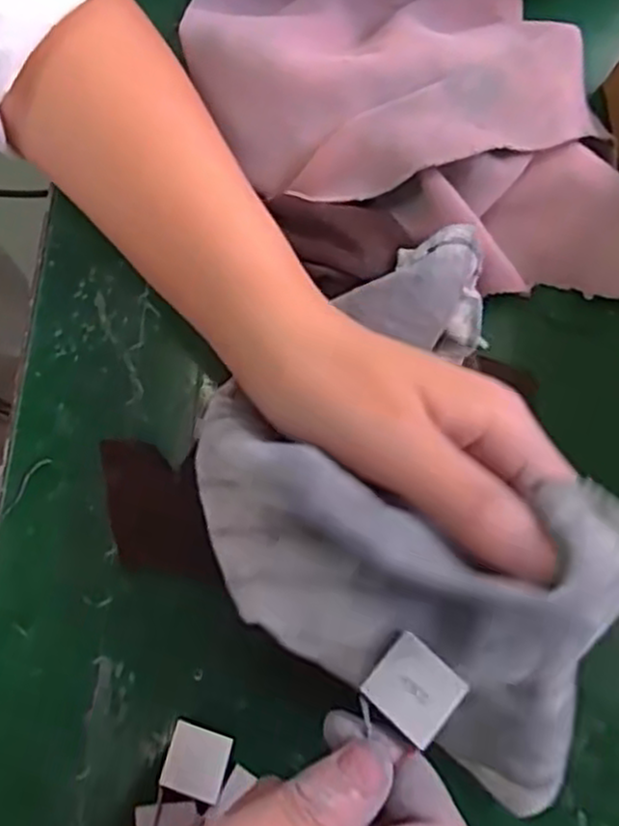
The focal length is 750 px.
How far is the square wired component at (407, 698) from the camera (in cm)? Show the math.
Edges: (427, 645), (367, 722)
Physical span ≈ 2.5 cm
Apparent span = sqrt((427 - 367)^2 + (722 - 645)^2) = 98 px
Distance = focal length * physical span / apparent span = 750 * 2.5 / 98 = 19.1 cm
